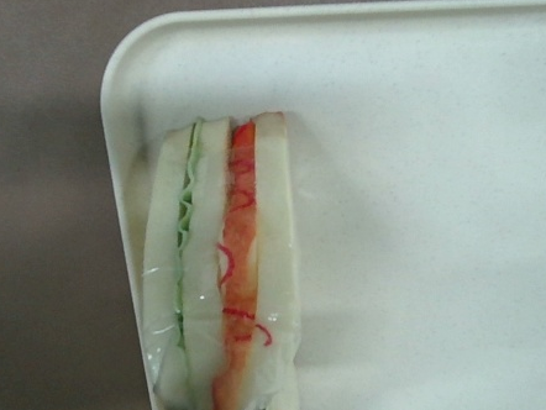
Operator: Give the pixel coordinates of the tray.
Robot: column 481, row 224
